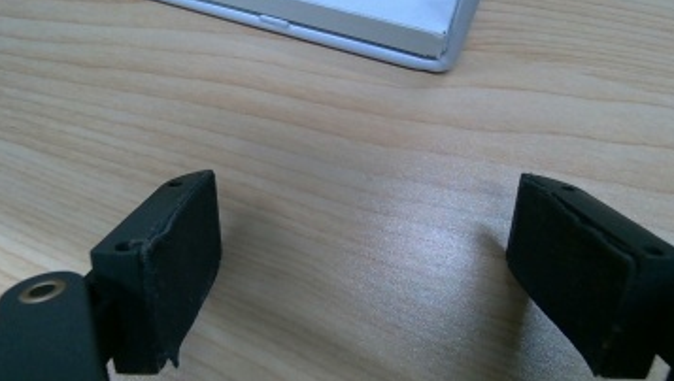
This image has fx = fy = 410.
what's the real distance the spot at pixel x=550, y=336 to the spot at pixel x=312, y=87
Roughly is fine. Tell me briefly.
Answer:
About 9 centimetres apart.
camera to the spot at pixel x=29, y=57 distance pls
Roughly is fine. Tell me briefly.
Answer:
The depth is 13 centimetres.
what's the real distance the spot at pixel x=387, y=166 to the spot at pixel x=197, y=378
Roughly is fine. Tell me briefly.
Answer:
roughly 7 centimetres
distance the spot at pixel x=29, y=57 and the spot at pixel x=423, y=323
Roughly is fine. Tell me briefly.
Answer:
They're about 15 centimetres apart.
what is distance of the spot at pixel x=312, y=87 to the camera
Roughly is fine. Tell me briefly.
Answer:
Somewhere near 13 centimetres.
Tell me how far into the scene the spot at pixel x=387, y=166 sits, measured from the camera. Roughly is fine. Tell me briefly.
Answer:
12 centimetres from the camera.
